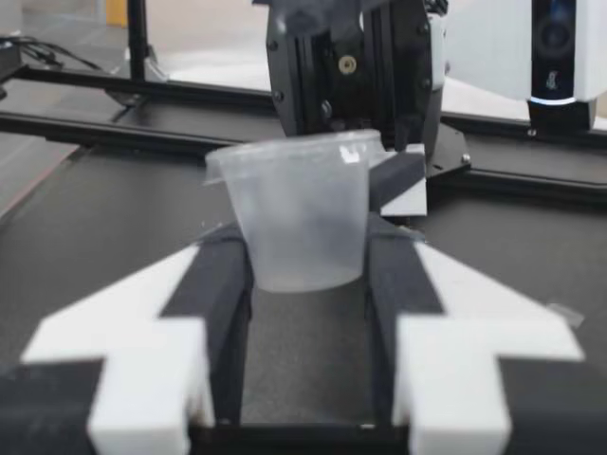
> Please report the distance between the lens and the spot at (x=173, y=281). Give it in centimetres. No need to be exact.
8 centimetres
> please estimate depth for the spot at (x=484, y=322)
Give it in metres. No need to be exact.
0.07 metres
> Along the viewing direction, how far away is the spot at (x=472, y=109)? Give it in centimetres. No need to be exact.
87 centimetres
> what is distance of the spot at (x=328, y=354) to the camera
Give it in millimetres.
403 millimetres
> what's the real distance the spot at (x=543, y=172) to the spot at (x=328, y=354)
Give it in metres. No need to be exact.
0.41 metres
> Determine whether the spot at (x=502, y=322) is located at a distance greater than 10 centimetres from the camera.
no
